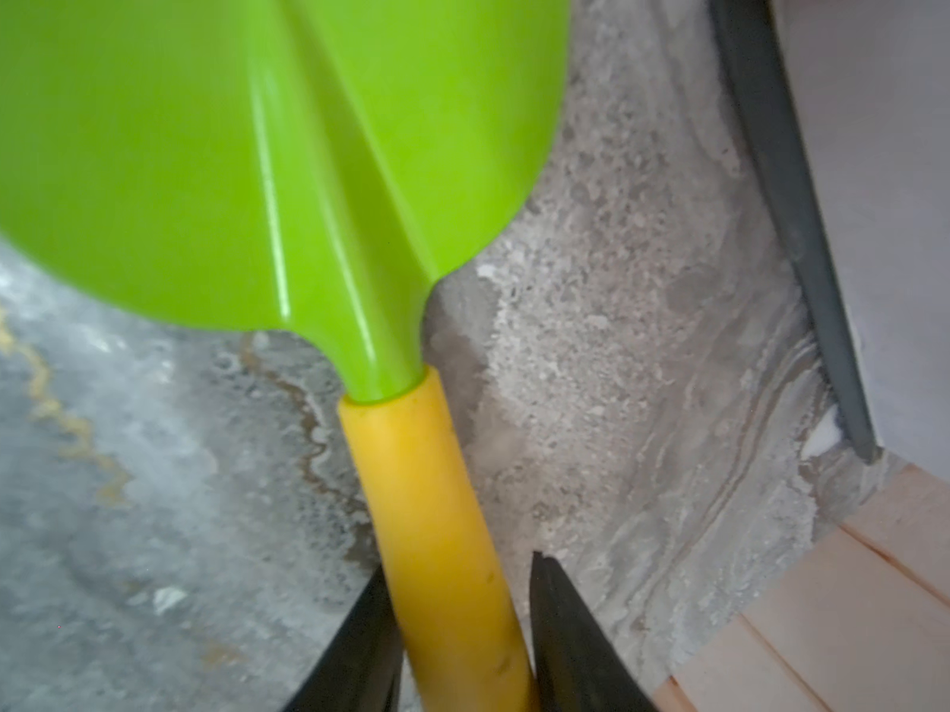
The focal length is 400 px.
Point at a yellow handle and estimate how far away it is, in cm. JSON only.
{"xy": [418, 492], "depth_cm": 6.5}
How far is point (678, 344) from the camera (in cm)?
9.6
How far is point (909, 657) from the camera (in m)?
0.17
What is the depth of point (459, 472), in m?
0.07
